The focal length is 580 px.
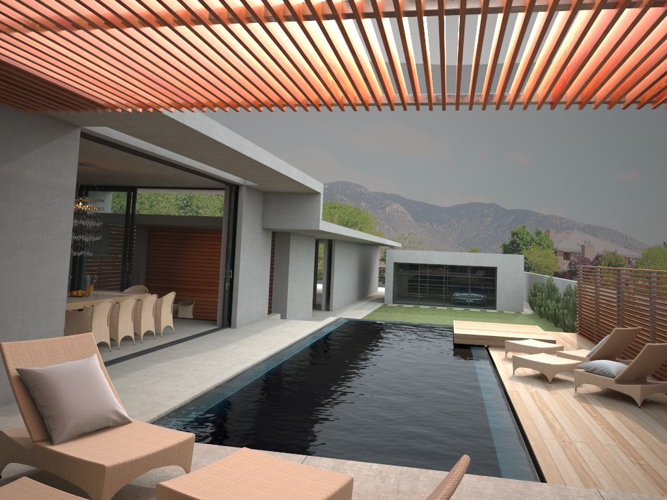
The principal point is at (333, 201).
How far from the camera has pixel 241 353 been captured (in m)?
9.96

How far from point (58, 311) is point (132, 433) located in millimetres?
3888

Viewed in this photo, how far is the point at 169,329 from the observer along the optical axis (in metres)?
12.2

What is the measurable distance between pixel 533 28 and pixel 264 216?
1160 cm

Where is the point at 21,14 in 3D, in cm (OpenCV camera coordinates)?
(-177, -107, 328)

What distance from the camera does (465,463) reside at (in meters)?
1.92

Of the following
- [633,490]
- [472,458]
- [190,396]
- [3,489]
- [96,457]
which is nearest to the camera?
[3,489]

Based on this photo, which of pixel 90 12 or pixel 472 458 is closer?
pixel 90 12

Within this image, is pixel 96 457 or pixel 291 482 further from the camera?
pixel 96 457

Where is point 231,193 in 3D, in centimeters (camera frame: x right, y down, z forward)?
(-233, -20, 1317)

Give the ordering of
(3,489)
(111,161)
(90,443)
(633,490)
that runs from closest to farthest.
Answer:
(3,489) < (90,443) < (633,490) < (111,161)

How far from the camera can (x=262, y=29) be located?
11.7 ft

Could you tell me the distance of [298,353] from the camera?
10.2m

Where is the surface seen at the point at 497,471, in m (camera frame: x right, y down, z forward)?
(1.41, 2.32, 4.94)

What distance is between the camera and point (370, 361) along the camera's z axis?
9.73 metres

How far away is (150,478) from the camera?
3712 mm

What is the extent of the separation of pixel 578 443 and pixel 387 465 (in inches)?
106

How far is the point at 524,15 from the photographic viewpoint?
3.06 m

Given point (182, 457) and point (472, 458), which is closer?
point (182, 457)

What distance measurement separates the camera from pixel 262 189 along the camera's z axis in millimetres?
14061

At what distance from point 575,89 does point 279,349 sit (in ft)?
25.0

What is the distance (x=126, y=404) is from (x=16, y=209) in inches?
97.6

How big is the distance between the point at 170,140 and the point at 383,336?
22.8 feet
